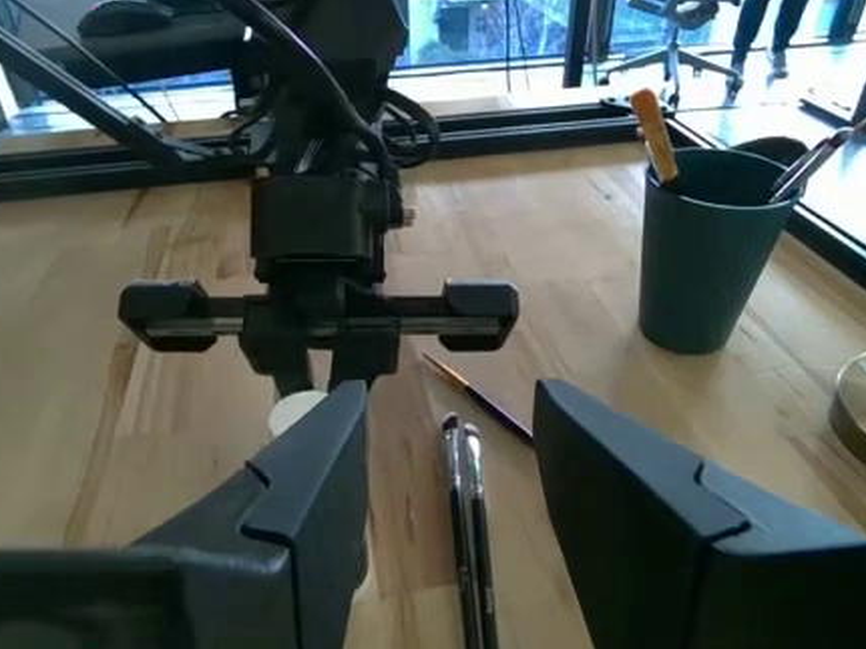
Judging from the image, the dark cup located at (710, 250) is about 0.120 meters long.
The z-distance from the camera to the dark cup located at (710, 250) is 0.350 meters.
